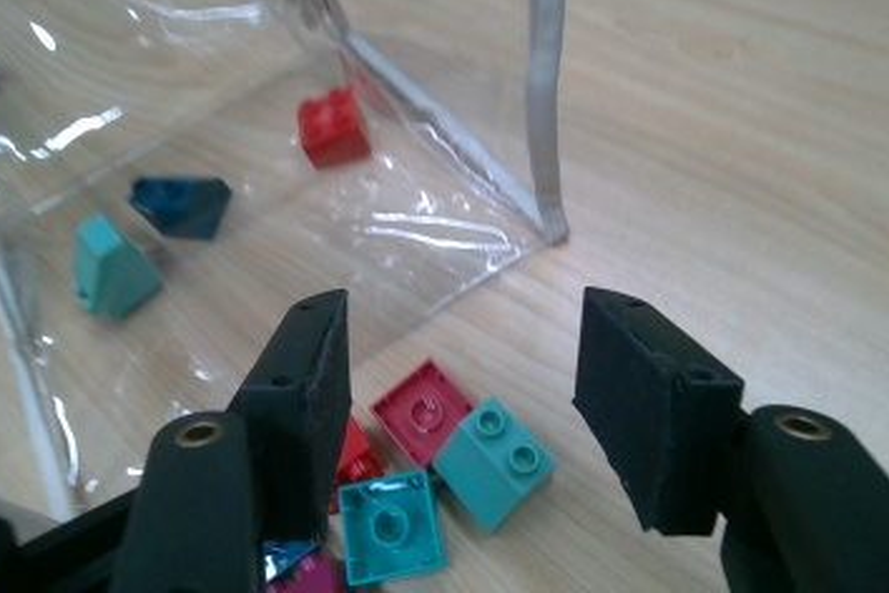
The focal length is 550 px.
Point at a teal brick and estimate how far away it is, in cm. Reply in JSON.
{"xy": [109, 270], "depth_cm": 24.7}
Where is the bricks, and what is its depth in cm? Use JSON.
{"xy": [423, 413], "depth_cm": 21.3}
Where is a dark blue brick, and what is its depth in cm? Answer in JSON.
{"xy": [182, 202], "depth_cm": 26.5}
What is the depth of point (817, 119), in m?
0.255
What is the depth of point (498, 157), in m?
0.276
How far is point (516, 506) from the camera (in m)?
0.179
